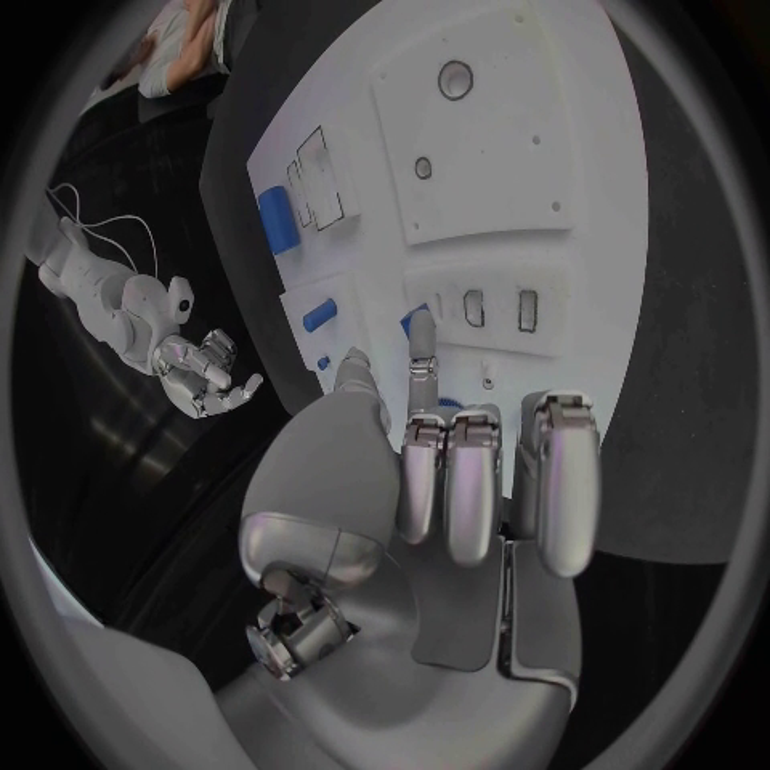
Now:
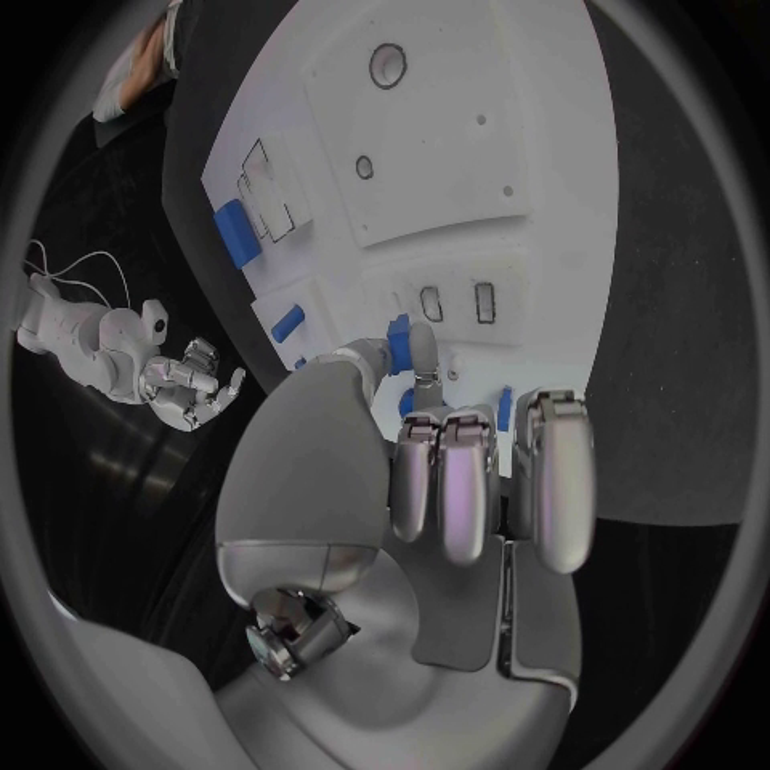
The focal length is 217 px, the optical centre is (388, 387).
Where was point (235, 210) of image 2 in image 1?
[279, 196]
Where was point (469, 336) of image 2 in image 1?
[509, 344]
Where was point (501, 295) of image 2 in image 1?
[543, 305]
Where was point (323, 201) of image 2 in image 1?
[374, 197]
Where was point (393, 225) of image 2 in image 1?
[446, 226]
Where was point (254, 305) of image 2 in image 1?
[282, 297]
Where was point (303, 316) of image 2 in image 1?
[336, 311]
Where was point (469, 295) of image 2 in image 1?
[513, 302]
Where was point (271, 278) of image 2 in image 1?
[306, 271]
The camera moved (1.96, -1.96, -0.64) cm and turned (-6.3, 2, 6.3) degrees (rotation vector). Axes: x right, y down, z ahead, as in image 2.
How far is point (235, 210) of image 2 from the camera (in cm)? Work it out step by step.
In image 1: (279, 196)
Lens distortion: too large to triangulate
Depth: about 15.8 cm
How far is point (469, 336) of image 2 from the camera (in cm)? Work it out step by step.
In image 1: (509, 344)
Lens distortion: too large to triangulate
Depth: about 14.3 cm
